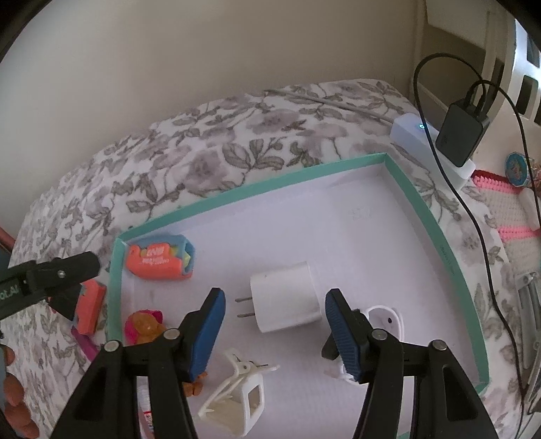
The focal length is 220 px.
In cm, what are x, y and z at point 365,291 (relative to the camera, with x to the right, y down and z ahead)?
(7.4, 5.5, 15.0)

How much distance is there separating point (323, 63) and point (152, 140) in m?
0.369

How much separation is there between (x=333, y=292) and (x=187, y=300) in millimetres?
130

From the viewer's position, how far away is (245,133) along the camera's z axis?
0.936ft

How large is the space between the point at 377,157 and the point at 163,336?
0.215 m

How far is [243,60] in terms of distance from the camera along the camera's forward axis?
1.124ft

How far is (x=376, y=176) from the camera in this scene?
7.91 inches

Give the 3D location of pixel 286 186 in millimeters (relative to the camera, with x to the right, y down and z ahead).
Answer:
(14, -30, 197)

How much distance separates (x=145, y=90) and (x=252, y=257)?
1.464ft

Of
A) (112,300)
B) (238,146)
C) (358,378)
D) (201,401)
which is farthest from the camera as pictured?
(238,146)

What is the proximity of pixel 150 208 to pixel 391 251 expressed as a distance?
0.879 ft

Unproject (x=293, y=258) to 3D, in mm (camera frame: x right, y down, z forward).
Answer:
(19, 32, 175)

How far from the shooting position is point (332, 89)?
0.329m

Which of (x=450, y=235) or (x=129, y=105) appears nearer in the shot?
(x=450, y=235)

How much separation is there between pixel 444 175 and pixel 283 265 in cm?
18.9

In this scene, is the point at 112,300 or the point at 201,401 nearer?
the point at 201,401

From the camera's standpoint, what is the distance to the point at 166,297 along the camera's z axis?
17.5 centimetres

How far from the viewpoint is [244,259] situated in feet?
0.597

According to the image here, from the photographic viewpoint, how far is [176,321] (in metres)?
0.161

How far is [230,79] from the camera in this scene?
0.374 meters

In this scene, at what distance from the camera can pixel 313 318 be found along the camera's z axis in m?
0.126

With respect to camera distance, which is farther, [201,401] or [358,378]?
[201,401]

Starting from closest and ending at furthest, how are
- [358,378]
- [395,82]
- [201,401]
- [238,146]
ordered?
1. [358,378]
2. [201,401]
3. [238,146]
4. [395,82]
